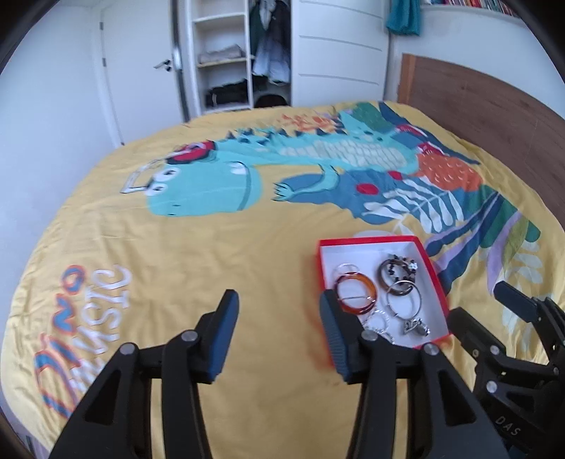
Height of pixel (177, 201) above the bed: 0.0 cm
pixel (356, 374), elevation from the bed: 22.8 cm
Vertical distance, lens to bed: 30.7 cm
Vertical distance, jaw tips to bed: 18.7 cm
